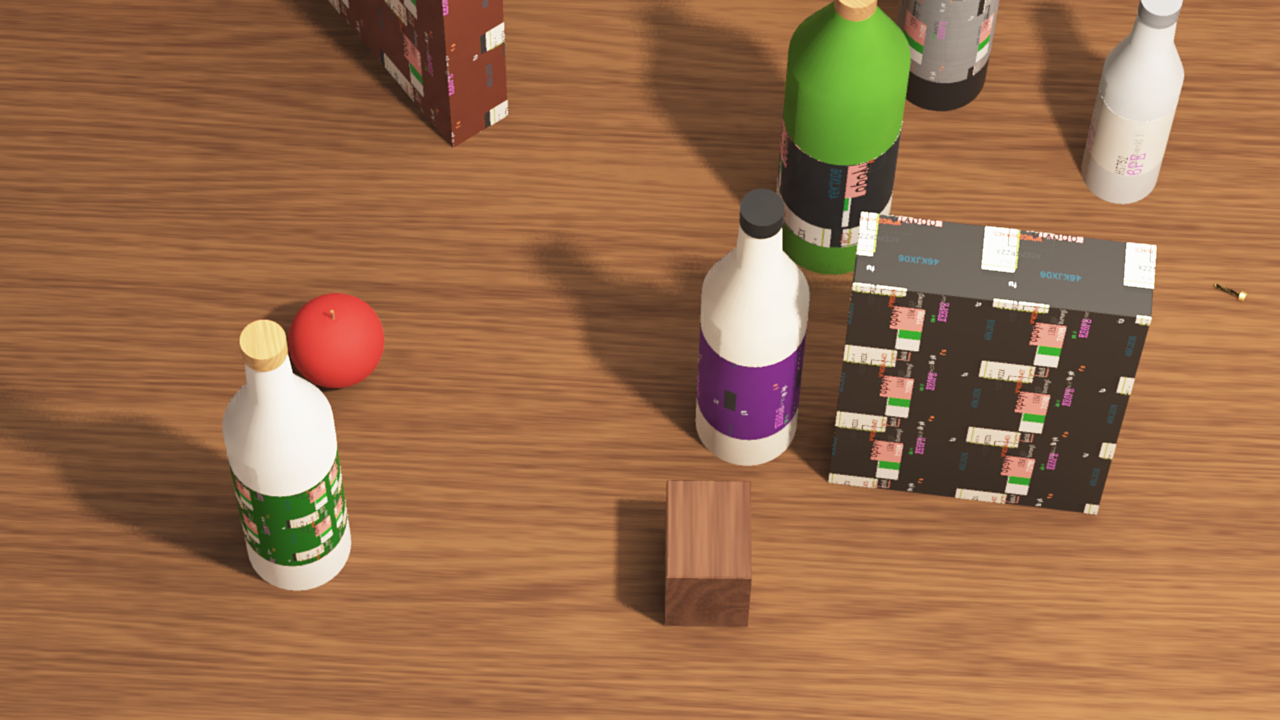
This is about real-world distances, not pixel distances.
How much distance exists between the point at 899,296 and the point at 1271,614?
0.415 m

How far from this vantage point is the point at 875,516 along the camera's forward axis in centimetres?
248.3

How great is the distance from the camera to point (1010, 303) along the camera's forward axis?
2.241m

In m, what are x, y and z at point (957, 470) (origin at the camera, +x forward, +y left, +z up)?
(2.453, -0.232, -0.081)

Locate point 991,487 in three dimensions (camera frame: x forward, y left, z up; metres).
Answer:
(2.469, -0.259, -0.094)

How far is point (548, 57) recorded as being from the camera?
2.684 meters

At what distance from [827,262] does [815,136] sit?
0.546 feet

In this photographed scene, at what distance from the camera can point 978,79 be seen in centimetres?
264.5

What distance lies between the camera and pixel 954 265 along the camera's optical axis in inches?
88.70

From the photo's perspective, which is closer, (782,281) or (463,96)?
(782,281)

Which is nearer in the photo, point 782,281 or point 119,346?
point 782,281

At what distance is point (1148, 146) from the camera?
100.46 inches

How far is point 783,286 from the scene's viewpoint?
232.2cm

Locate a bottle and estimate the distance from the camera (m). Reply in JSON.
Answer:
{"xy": [840, 130], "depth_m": 2.411}

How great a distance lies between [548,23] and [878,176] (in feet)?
1.177

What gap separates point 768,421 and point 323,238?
396 mm

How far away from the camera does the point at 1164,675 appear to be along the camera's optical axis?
2.421 metres
